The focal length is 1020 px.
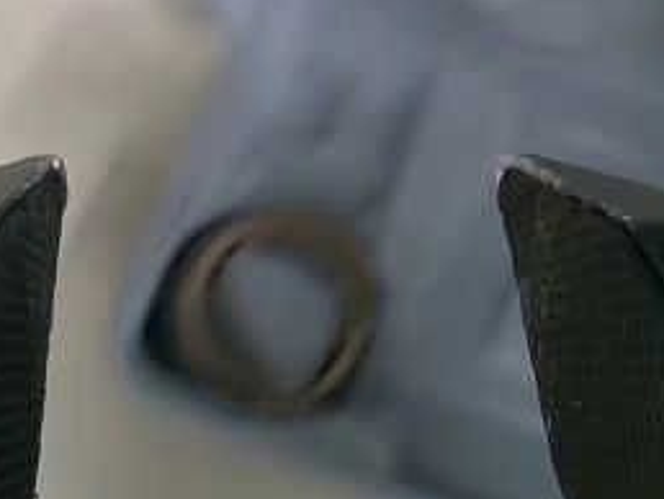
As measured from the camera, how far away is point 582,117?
0.769ft

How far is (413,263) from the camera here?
0.689 ft

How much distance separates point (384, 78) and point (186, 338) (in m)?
0.076

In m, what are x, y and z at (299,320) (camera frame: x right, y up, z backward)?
(-0.007, -0.013, -0.199)

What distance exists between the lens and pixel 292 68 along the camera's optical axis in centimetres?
22.2

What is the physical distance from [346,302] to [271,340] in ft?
0.055

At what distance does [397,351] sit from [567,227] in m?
0.114

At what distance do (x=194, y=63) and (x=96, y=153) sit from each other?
1.27 inches

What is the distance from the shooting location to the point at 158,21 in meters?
0.232

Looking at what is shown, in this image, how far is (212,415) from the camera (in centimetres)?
18.5

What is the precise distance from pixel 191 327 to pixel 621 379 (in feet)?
0.396

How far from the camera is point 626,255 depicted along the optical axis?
7.9 centimetres

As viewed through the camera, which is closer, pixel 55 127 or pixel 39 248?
pixel 39 248

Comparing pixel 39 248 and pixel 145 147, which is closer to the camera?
pixel 39 248

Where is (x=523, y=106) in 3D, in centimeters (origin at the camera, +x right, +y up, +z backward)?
(4.2, 3.2, -23.2)

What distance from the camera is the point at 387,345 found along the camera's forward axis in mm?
203

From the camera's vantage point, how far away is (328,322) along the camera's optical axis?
7.85 inches

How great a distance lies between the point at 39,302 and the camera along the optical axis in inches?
3.52

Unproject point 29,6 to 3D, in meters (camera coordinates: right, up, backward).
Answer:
(-0.072, 0.057, -0.228)

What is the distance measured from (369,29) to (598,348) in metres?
0.157
